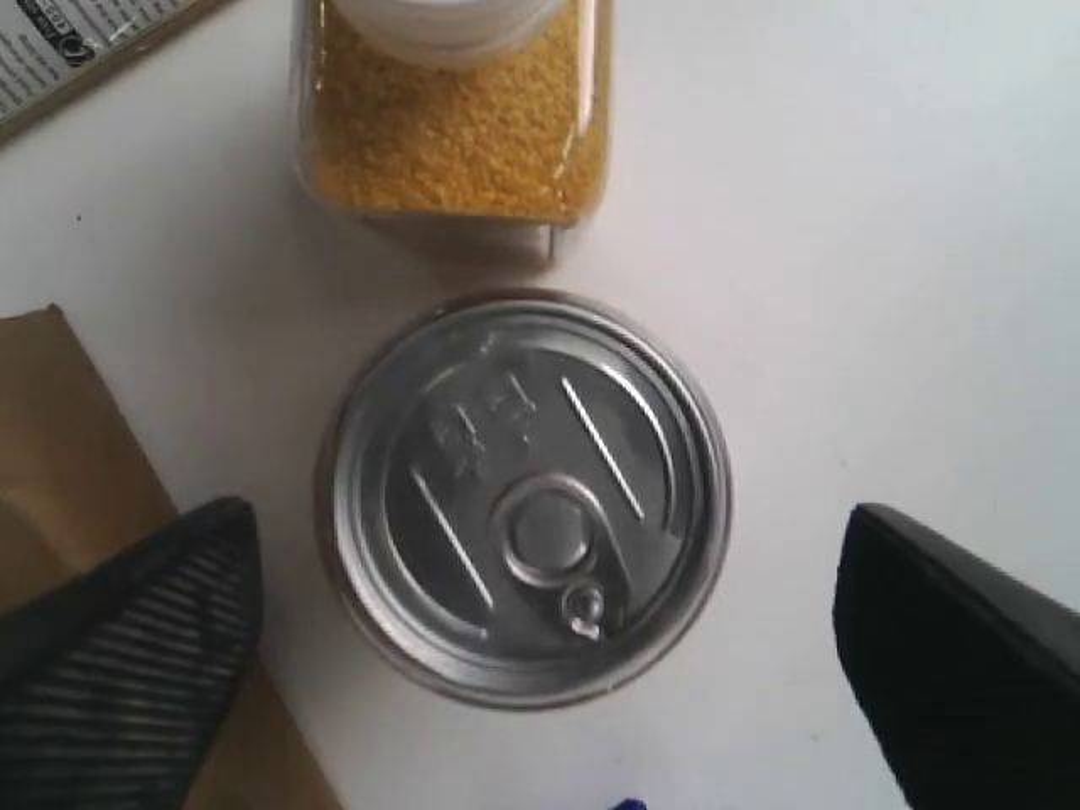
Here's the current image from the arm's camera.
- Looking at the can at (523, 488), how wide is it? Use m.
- 0.074 meters.
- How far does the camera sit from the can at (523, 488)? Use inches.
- 5.9 inches.
